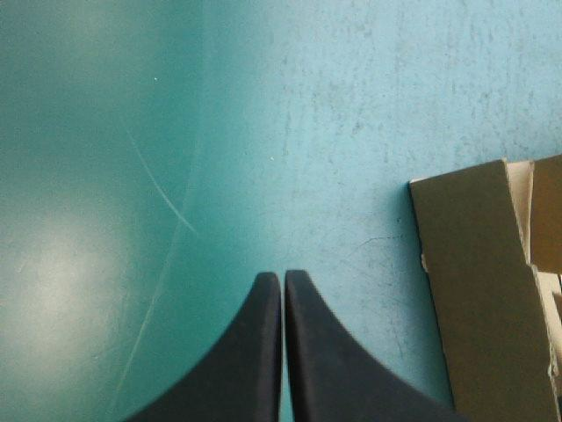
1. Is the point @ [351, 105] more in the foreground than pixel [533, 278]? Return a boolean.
false
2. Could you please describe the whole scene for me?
The view shows a smooth teal surface with small specks and faint scratches, brighter from reflected light at the lower left. A brown, cardboard-like object with folded or open parts is partly visible at the right edge. Two dark, pointed gripper fingers reach in from the bottom.
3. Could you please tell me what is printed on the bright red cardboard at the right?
The cardboard at the right is actually brown rather than bright red, and no printing is visible on it.
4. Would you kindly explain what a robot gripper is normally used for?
A gripper is normally used for grasping, holding and moving objects.
